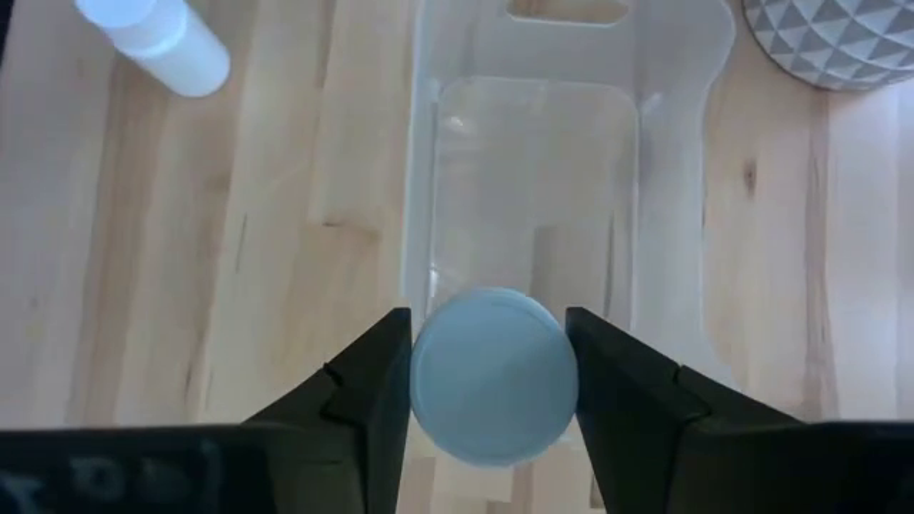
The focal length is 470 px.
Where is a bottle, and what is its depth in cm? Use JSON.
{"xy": [491, 374], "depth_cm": 9.2}
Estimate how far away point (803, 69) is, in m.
0.274
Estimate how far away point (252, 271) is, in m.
0.259
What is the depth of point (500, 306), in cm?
9.4
